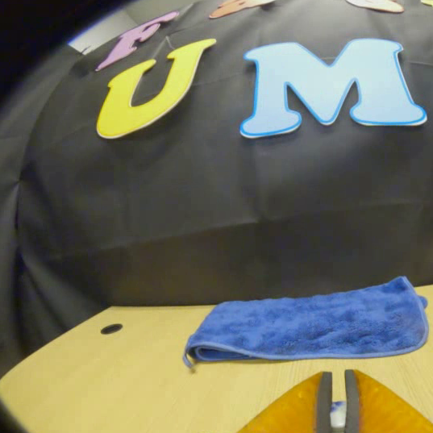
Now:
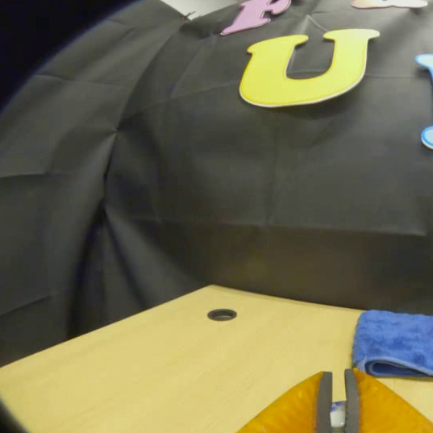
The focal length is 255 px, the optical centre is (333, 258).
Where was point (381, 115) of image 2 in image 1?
[208, 118]
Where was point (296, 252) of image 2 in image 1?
[157, 262]
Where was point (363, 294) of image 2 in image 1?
[225, 289]
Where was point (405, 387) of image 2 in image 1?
[234, 371]
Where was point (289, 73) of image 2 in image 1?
[133, 101]
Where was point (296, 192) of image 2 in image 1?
[145, 208]
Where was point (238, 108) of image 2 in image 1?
[97, 142]
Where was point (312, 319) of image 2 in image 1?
[178, 320]
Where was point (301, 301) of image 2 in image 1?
[176, 306]
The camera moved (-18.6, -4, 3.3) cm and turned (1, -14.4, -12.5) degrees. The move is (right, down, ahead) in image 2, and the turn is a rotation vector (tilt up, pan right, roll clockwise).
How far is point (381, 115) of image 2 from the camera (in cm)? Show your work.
Match in image 1: (208, 118)
Lens distortion: too large to triangulate
Estimated depth ≈ 45.5 cm
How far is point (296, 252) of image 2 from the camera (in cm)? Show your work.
Match in image 1: (157, 262)
Lens distortion: too large to triangulate
Estimated depth ≈ 54.5 cm
